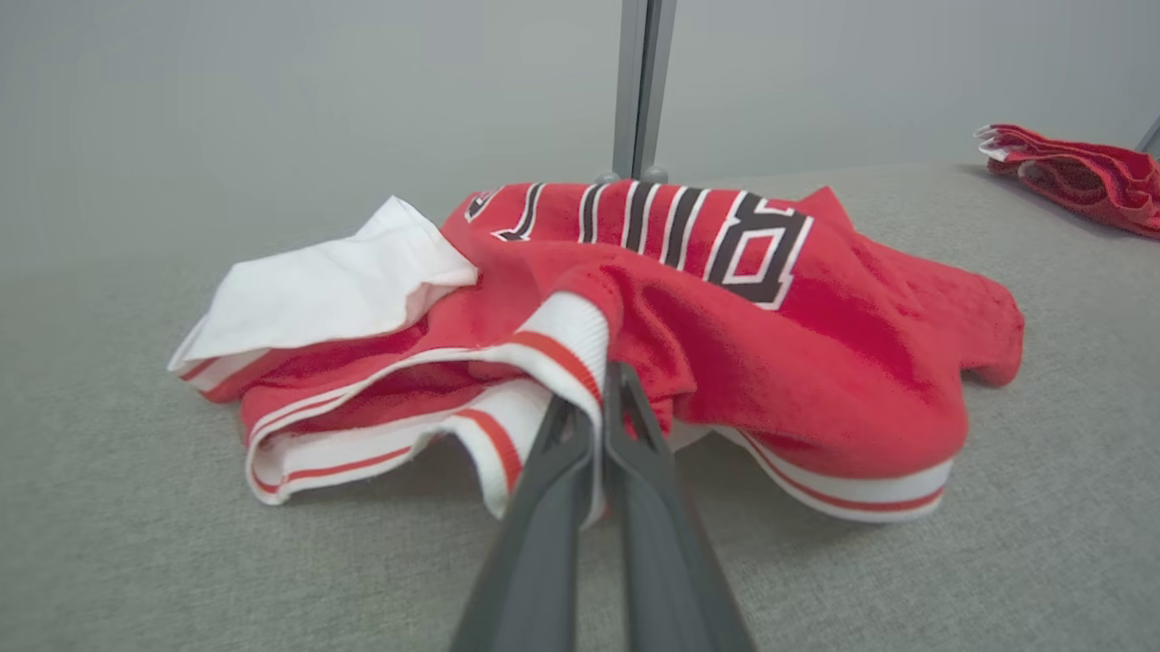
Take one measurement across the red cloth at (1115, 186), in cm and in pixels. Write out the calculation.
Physical size ≈ 5.4 cm
Edge pixels: (1105, 224), (1126, 149)
Size in the image = sqrt((1126 - 1105)^2 + (224 - 149)^2) = 78 px
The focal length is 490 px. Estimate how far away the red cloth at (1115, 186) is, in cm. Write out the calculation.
Depth = focal length * physical size / size in the image = 490 * 5.4 / 78 = 33.9 cm
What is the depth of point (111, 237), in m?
0.525
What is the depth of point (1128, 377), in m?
0.248
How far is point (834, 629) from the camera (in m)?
0.156
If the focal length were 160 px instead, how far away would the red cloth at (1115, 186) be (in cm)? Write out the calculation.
Depth = focal length * physical size / size in the image = 160 * 5.4 / 78 = 11.1 cm
